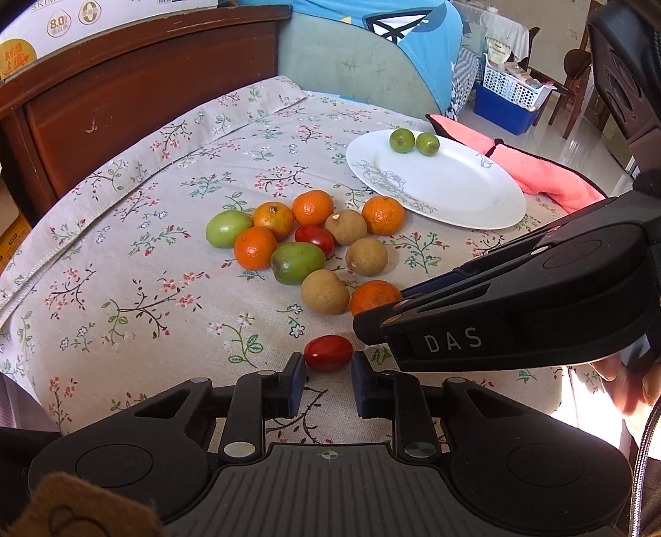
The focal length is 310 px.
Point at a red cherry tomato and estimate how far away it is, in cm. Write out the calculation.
Pixel: (326, 353)
Opposite edges: (328, 335), (328, 371)
Apparent size = 371 - 335 = 36 px
Real size: about 2.0 cm
Depth = focal length * real size / apparent size = 310 * 2.0 / 36 = 17.2 cm
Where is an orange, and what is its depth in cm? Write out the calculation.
Pixel: (384, 215)
Opposite edges: (362, 215), (405, 215)
Apparent size = 405 - 362 = 43 px
Real size: about 3.4 cm
Depth = focal length * real size / apparent size = 310 * 3.4 / 43 = 24.5 cm
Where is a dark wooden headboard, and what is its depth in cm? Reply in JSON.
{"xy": [148, 66], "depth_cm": 24.0}
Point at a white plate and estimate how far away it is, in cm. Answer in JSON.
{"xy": [460, 187], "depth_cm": 30.5}
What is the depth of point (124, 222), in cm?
24.2
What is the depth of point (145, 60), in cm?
23.1
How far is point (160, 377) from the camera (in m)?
0.158
